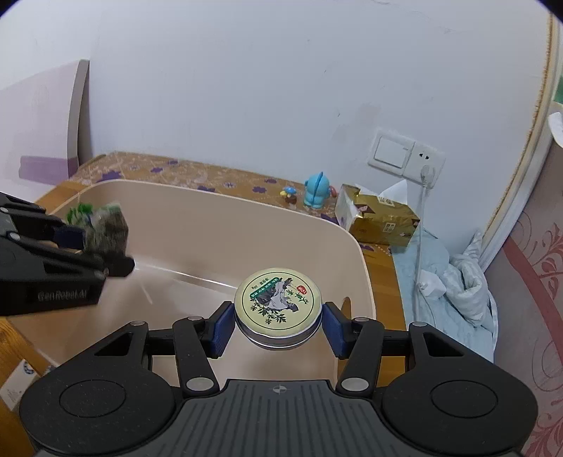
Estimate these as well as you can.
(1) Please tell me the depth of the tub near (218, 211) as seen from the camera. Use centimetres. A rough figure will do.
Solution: 27
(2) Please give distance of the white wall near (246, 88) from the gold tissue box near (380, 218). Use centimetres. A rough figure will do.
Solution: 39
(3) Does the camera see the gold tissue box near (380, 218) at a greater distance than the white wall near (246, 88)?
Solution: No.
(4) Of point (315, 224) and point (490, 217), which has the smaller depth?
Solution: point (315, 224)
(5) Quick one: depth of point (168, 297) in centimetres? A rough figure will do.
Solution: 28
